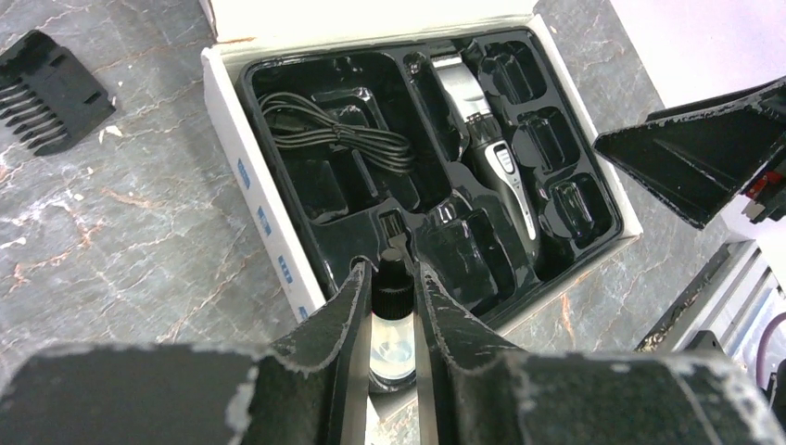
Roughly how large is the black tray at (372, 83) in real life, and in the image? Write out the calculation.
True size ≈ 19.3 cm
Edges: (383, 47), (501, 323)
Size in pixels = sqrt((501 - 383)^2 + (323 - 47)^2) = 300 px
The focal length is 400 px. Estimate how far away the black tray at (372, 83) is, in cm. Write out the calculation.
Distance = focal length * true size / size in pixels = 400 * 19.3 / 300 = 25.7 cm
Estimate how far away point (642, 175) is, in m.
0.24
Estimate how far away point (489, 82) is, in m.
0.32
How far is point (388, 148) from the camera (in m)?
0.26
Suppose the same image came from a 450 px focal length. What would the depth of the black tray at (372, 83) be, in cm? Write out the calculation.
Distance = focal length * true size / size in pixels = 450 * 19.3 / 300 = 28.9 cm
